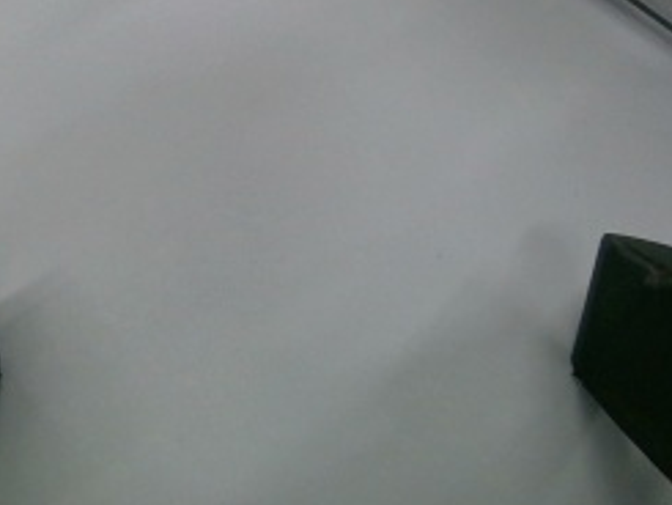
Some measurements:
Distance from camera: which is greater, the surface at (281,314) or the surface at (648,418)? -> the surface at (281,314)
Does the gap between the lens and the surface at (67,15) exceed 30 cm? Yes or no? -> no
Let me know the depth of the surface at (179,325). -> 9.6 cm
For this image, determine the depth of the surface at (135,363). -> 9.2 cm
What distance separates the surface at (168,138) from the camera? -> 11.0 cm
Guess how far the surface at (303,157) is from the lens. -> 11.2 cm
